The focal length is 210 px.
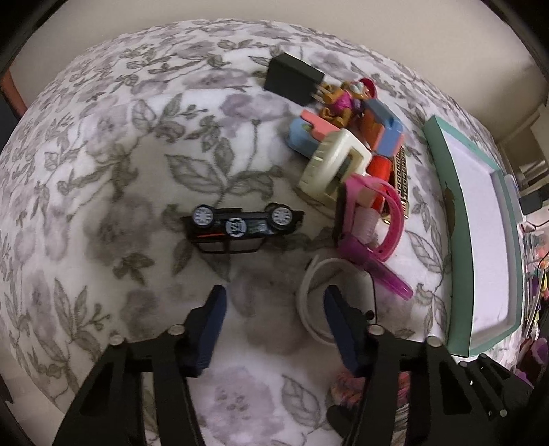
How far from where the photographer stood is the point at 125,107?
15.1cm

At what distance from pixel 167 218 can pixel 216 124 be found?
0.307ft

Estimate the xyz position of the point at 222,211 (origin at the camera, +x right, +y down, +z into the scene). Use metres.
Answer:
(-0.029, -0.014, 0.114)

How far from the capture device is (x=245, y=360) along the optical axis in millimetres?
118

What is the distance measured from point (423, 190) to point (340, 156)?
0.128 metres

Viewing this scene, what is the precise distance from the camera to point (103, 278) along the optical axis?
0.116 m

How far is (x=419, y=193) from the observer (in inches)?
6.86

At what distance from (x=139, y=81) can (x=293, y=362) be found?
342mm

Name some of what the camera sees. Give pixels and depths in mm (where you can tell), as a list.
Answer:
- black adapter (293, 79): 157 mm
- floral blanket (103, 165): 139 mm
- black toy car (242, 225): 112 mm
- watch band (309, 295)

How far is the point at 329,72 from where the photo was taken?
0.691 ft

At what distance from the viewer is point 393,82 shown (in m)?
0.236

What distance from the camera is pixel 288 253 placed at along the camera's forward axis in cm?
14.1

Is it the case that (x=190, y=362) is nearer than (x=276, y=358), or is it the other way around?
(x=190, y=362)

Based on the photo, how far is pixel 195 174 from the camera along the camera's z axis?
147mm

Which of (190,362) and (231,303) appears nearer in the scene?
(190,362)

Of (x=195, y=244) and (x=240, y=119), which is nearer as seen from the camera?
(x=195, y=244)

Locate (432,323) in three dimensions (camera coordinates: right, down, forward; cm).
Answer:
(14.6, 8.0, 14.1)

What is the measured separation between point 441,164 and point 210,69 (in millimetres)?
299
